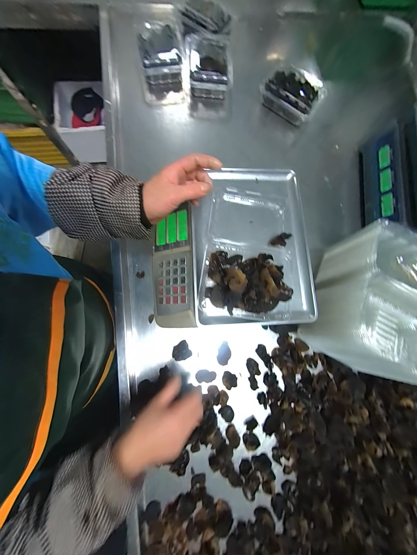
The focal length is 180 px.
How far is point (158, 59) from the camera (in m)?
0.55
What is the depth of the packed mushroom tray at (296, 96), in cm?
57.5
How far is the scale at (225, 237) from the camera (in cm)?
39.3
